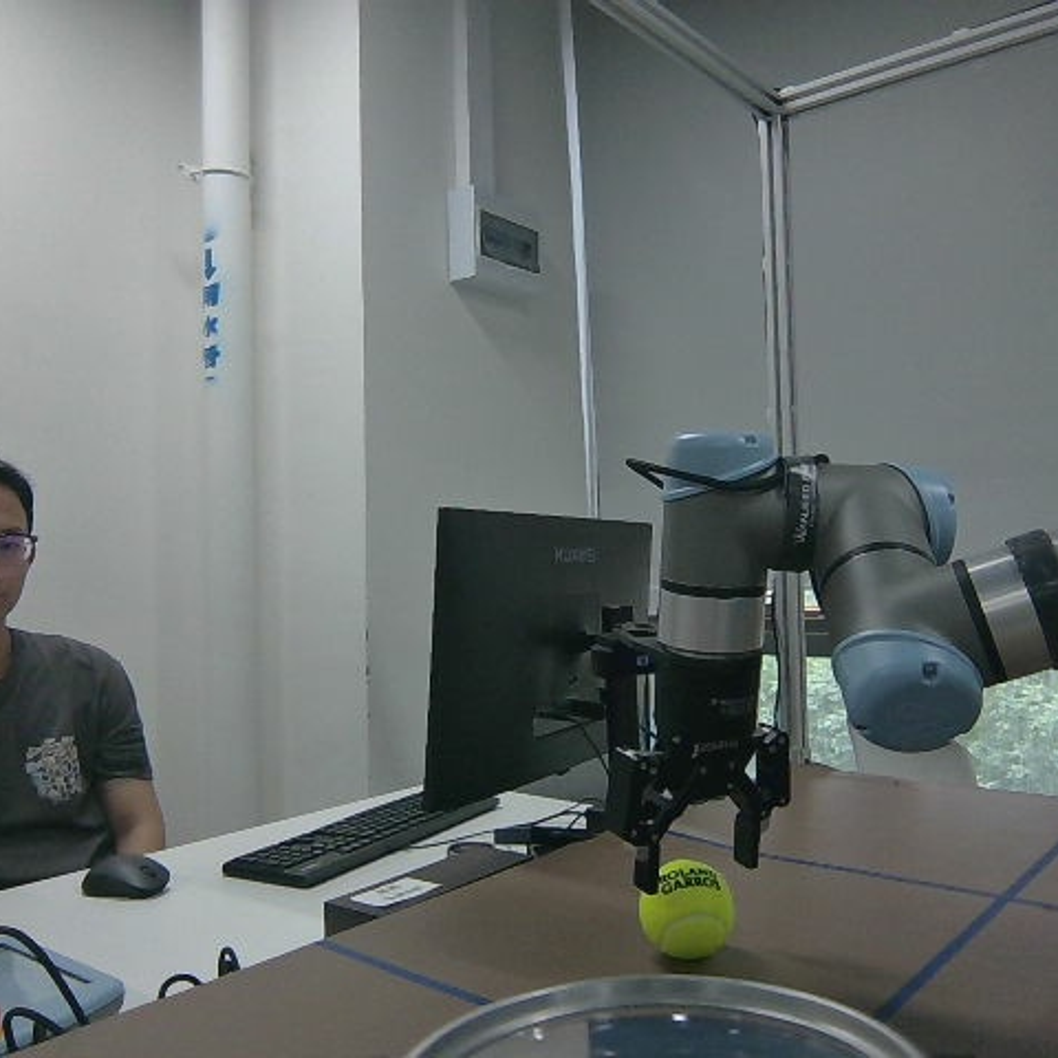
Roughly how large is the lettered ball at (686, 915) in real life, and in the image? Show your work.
Physical size ≈ 6.7 cm
Opposite edges: (686, 860), (686, 959)
Size in the image = 959 - 860 = 99 px
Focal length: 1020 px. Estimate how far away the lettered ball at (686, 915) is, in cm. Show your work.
Depth = focal length × physical size / size in the image = 1020 × 6.7 / 99 = 69.0 cm
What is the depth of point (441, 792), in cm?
106.2
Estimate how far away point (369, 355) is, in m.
2.486
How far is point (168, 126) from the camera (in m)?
2.779
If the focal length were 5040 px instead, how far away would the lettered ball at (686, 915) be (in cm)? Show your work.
Depth = focal length × physical size / size in the image = 5040 × 6.7 / 99 = 341.1 cm
